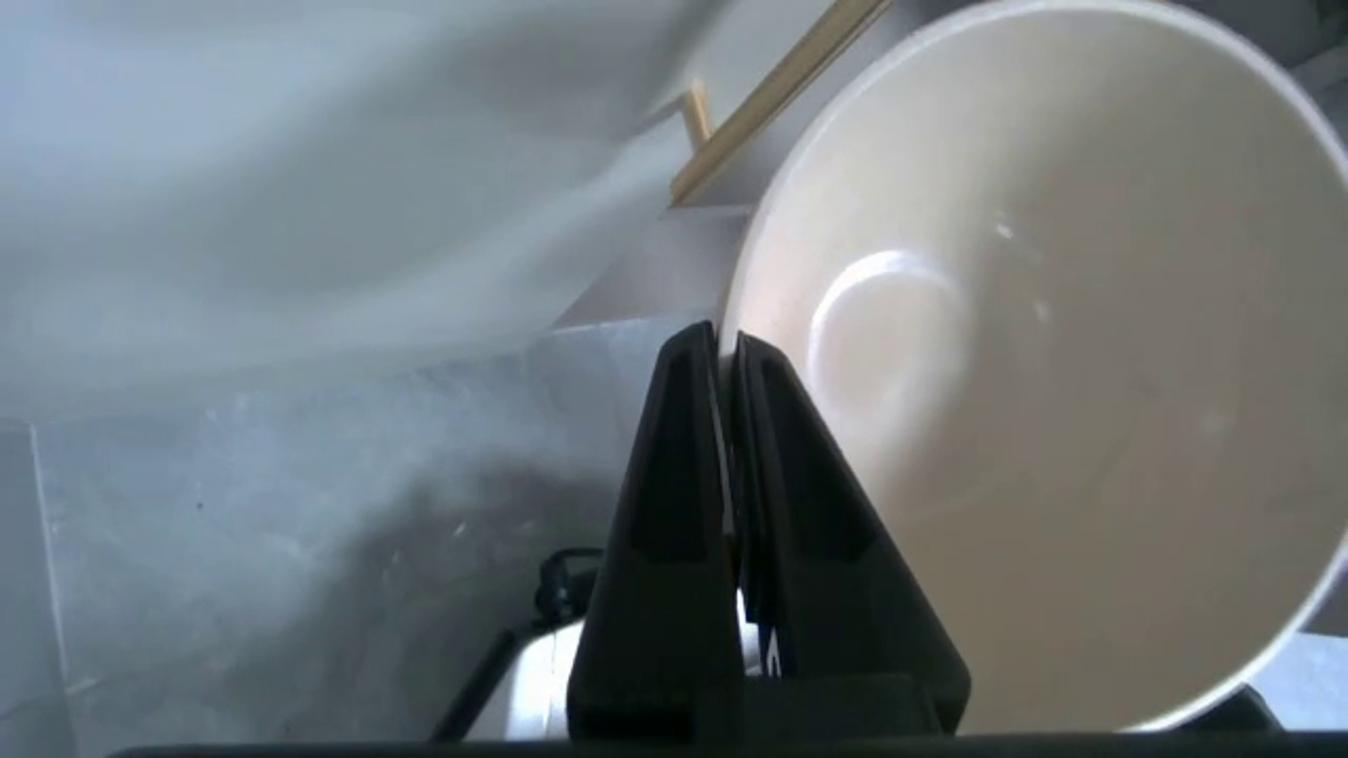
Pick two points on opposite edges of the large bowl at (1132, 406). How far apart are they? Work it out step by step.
Actual span ~ 15.5 cm
Edges: (910, 40), (1276, 644)
Span in pixels = sqrt((1276 - 910)**2 + (644 - 40)**2) = 706 px
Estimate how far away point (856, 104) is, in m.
0.144
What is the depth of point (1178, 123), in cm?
15.5
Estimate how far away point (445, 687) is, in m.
0.730
